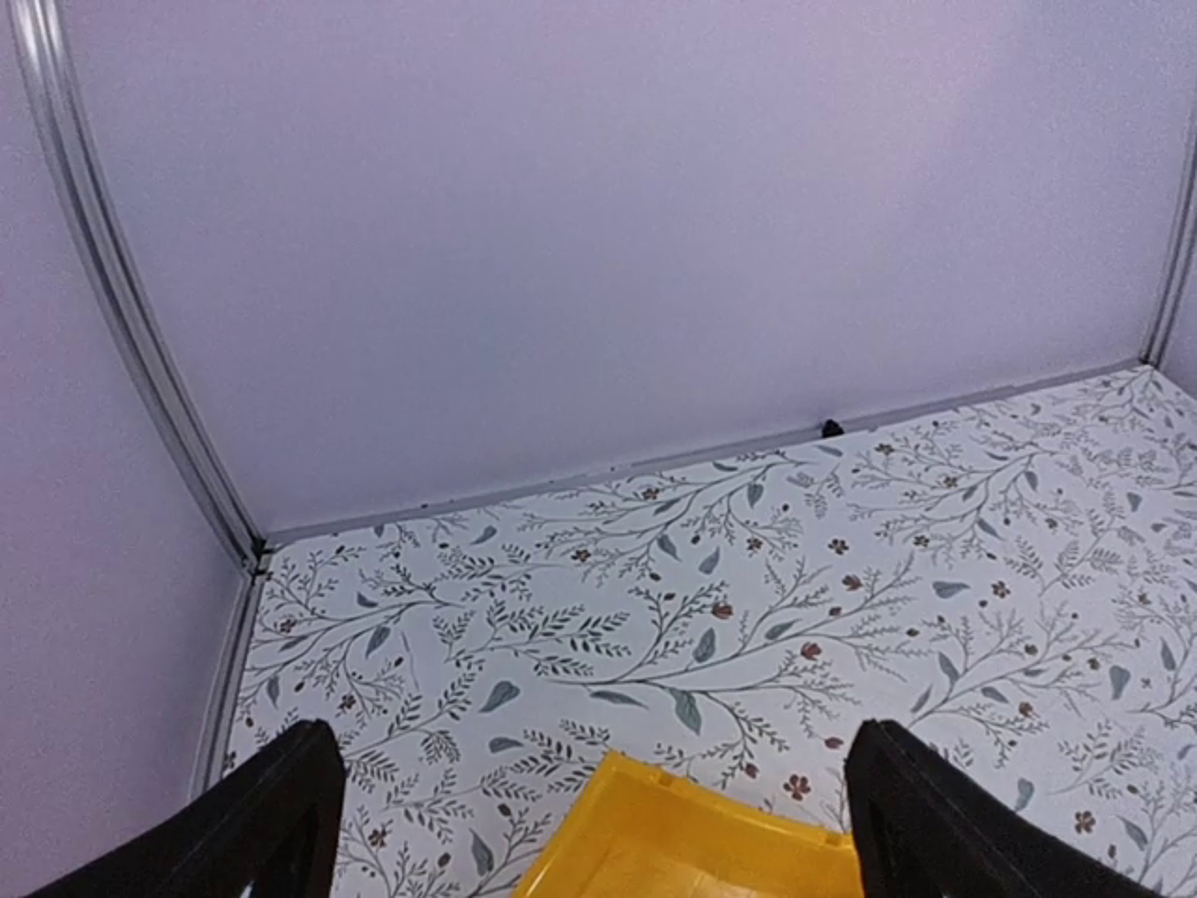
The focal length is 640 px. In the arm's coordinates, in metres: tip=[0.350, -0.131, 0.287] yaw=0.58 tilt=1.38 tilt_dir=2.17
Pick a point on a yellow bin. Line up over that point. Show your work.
Yellow bin: at (649, 833)
Spot straight below the gripper: below the picture
Gap right in the picture ≈ 0.009 m
Gap up in the picture ≈ 0.077 m
Picture right, in the arm's axes = (cos(yaw), sin(yaw)) = (cos(0.58), sin(0.58)) = (0.836, 0.548)
Picture up, in the arm's axes = (-sin(yaw), cos(yaw)) = (-0.548, 0.836)
Move = gap right × picture right + gap up × picture up = 0.009 × (0.836, 0.548) + 0.077 × (-0.548, 0.836) = (-0.035, 0.069) m
New position = tip + move = (0.350, -0.131) + (-0.035, 0.069) = (0.315, -0.062) m
Distance to move = √((-0.035)² + 0.069²) = 0.077 m
Lined up before moving (within 0.02 m)? 0.077 ≥ 0.02, so no
